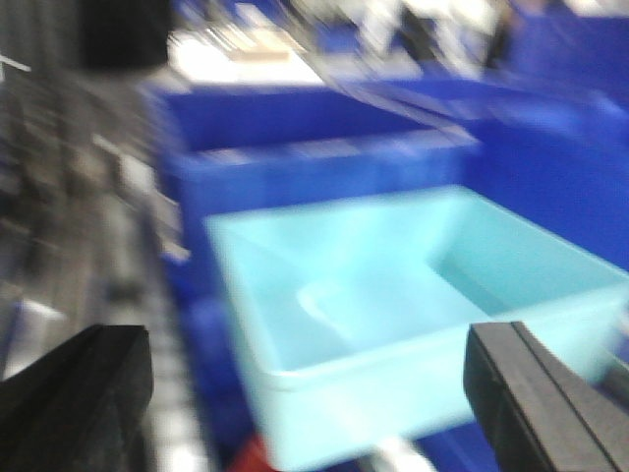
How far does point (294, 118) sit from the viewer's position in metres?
0.870

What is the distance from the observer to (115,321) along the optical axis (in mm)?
542

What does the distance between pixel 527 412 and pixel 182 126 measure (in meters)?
0.796

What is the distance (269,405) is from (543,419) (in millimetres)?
262

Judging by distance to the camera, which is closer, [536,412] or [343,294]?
[536,412]

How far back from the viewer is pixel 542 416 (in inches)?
3.35

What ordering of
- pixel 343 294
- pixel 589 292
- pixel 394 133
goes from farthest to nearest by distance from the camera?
pixel 394 133, pixel 343 294, pixel 589 292

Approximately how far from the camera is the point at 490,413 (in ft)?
0.329

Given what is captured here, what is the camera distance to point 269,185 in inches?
19.99

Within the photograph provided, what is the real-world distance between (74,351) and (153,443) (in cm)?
33.7

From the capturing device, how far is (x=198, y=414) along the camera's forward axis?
0.418 metres

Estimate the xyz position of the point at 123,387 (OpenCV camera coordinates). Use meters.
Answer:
(-0.036, 0.035, 0.099)

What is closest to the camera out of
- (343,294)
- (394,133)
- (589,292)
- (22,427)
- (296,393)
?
(22,427)

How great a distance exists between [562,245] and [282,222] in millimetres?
274

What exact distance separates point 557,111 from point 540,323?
2.134 ft

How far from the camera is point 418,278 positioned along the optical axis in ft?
1.868

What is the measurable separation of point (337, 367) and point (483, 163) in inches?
18.35

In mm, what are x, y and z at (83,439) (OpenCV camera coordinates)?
(-35, 36, 79)

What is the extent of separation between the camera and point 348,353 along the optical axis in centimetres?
46.0

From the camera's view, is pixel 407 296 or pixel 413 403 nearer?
pixel 413 403

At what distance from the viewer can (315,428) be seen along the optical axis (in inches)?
13.32

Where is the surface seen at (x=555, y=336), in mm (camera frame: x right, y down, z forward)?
(205, 99, 395)
